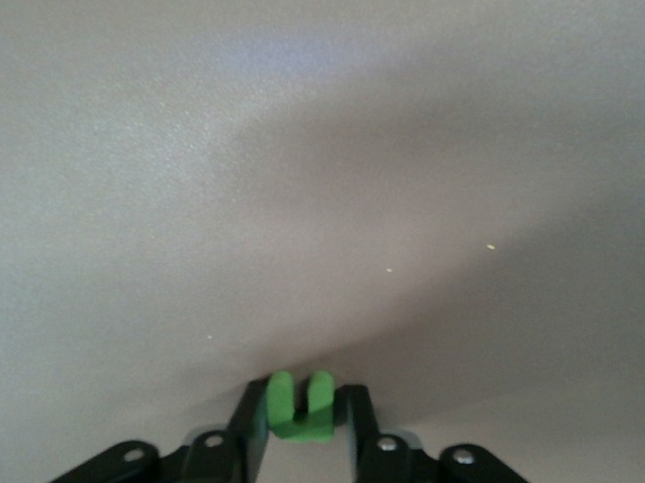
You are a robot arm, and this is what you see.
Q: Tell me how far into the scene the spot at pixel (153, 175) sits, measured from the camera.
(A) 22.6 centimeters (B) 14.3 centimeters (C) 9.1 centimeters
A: B
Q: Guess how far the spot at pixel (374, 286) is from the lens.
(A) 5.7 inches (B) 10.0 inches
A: A
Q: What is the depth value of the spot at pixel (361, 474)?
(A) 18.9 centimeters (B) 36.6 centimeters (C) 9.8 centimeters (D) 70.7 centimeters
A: C
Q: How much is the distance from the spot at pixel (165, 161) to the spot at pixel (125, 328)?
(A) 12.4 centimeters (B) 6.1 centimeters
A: B
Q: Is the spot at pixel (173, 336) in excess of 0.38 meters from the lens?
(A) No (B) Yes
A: A
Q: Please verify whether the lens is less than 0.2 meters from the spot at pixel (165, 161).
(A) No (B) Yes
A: B
